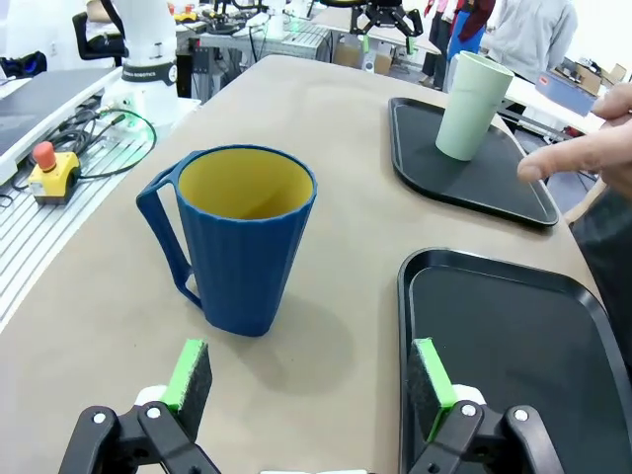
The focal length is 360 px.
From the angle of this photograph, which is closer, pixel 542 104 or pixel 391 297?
pixel 391 297

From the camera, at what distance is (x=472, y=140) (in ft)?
1.628

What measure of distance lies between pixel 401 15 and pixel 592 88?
374.5 cm

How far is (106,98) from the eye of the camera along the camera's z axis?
65.7cm

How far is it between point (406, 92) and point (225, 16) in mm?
1581

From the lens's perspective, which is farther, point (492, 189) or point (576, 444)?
point (492, 189)

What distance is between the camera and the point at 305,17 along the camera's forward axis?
2.268 metres

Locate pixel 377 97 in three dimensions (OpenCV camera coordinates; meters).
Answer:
(0.123, -0.300, 0.676)

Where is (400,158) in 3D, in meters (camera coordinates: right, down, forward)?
(0.116, -0.122, 0.481)

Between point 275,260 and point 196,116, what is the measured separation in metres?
0.400

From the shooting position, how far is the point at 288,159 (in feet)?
0.709

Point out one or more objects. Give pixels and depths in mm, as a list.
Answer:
- tumbler [471, 94]: 446 mm
- mug [247, 237]: 173 mm

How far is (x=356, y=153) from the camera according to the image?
1.579ft

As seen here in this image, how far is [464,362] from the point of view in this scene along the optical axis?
0.854 ft

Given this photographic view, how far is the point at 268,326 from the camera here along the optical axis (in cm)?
25.3

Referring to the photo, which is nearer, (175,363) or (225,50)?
(175,363)

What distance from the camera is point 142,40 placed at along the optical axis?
0.576 meters

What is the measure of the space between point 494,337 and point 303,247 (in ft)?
0.632
